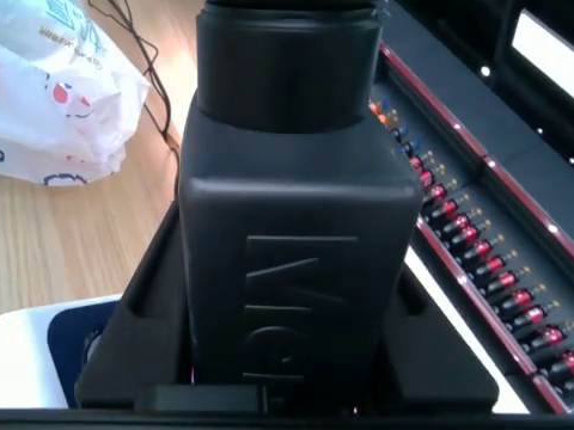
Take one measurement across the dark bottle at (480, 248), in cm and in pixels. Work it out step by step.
True span: about 29.6 cm
Endpoints: (461, 265), (497, 235)
Apparent span = sqrt((497 - 461)^2 + (265 - 235)^2) = 47 px
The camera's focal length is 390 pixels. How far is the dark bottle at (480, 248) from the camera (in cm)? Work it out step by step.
Depth = focal length * true span / apparent span = 390 * 29.6 / 47 = 245.6 cm
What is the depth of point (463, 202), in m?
2.559
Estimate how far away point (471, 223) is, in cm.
247.6
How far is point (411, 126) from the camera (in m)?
2.954
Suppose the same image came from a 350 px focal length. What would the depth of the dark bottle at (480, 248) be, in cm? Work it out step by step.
Depth = focal length * true span / apparent span = 350 * 29.6 / 47 = 220.4 cm
